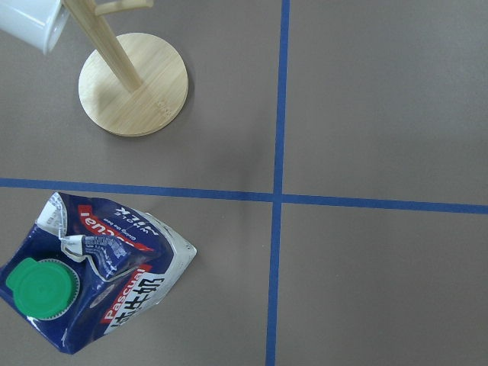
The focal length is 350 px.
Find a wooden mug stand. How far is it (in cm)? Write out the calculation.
Pixel: (133, 85)
Edge pixels: (82, 71), (178, 54)
Span in the image = sqrt((178 - 82)^2 + (71 - 54)^2) = 97 px
Real span ≈ 11.6 cm
Depth = focal length * real span / span in the image = 350 * 11.6 / 97 = 41.9 cm
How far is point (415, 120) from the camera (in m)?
0.418
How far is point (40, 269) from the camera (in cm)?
19.8
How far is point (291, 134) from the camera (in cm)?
41.5
